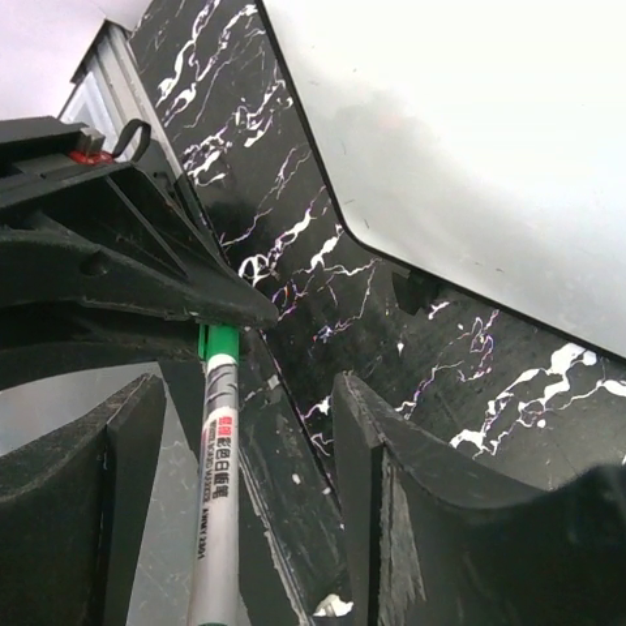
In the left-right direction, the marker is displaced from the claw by 6 millimeters to the left.
